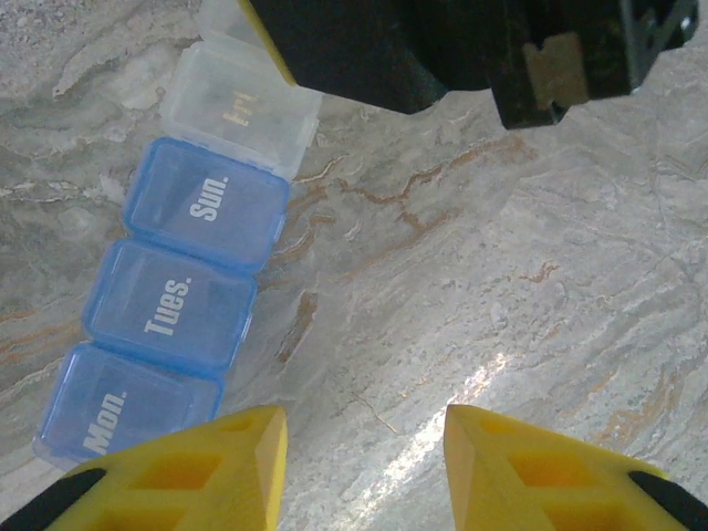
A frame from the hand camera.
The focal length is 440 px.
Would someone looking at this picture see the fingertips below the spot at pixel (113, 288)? Yes.
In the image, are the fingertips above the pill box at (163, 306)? No.
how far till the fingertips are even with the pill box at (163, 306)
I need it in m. ~0.028 m.
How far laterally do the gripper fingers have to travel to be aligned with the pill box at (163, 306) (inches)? 2.1 in to the left.
